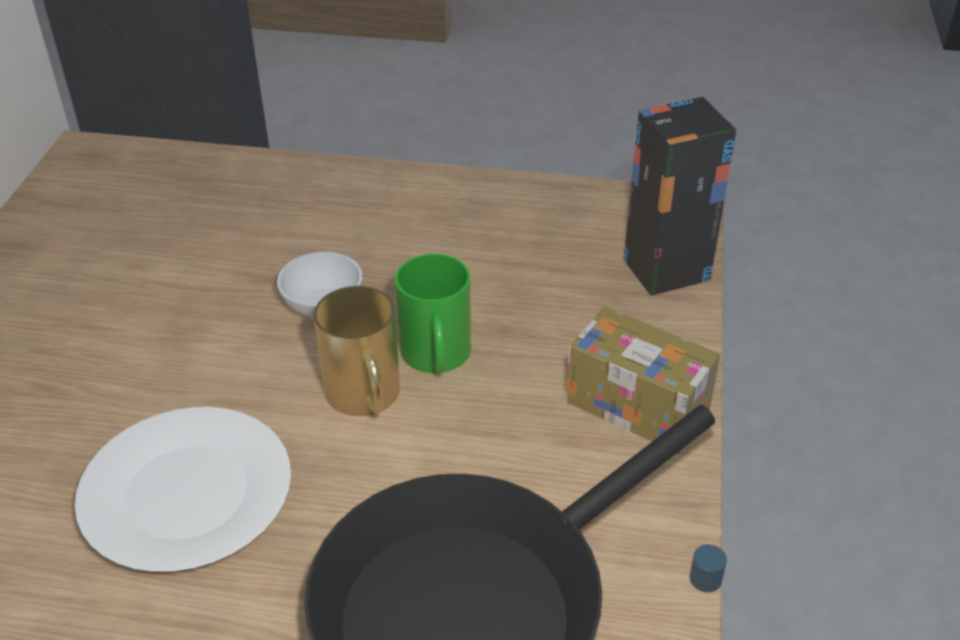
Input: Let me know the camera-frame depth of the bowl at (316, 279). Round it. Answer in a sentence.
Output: The camera depth at the bowl at (316, 279) is 49 inches.
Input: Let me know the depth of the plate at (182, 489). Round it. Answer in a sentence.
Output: From the viewpoint of this photo, the plate at (182, 489) is 41 inches away.
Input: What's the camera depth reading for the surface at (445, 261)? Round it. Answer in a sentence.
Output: The surface at (445, 261) lies at roughly 45 inches from the camera.
